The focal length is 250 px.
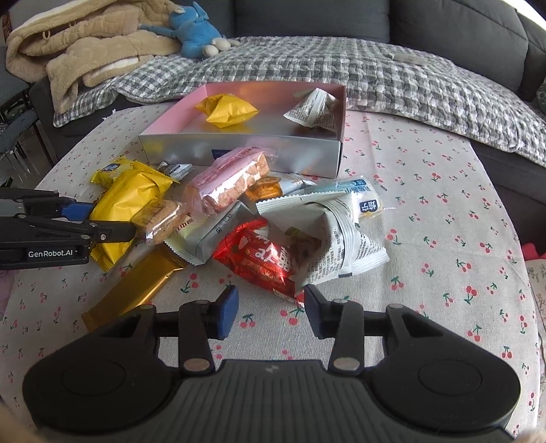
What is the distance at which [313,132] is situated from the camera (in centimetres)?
32.0

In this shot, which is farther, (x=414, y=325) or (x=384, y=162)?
(x=384, y=162)

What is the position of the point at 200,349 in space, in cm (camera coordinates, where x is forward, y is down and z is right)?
(6.3, 3.3, -1.9)

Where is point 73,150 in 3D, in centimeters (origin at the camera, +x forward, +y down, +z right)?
(40.0, -17.4, -41.9)

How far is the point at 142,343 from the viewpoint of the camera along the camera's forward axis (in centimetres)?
6.3

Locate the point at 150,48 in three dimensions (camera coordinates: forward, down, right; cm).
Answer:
(60.9, -60.6, -39.8)

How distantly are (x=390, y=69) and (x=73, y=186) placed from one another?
56.7 centimetres

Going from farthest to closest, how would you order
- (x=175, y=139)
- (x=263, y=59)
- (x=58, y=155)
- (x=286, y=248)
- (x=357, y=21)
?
(x=58, y=155) > (x=357, y=21) > (x=263, y=59) > (x=175, y=139) > (x=286, y=248)

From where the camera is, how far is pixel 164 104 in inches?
18.21

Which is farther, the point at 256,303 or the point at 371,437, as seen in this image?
the point at 256,303

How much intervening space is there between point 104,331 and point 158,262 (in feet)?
0.430

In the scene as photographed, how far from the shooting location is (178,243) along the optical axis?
0.644 ft

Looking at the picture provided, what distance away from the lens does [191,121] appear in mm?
378

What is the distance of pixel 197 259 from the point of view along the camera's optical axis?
0.189m

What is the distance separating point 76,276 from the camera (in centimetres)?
20.1

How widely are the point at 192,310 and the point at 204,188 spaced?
0.128 m

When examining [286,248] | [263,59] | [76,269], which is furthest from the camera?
[263,59]

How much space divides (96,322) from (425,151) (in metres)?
0.408

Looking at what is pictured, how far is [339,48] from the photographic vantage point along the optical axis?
475mm

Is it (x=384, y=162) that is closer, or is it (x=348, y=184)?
(x=348, y=184)

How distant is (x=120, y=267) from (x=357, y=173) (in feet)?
0.852

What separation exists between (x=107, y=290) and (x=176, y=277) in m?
0.071

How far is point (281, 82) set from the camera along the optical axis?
357 millimetres
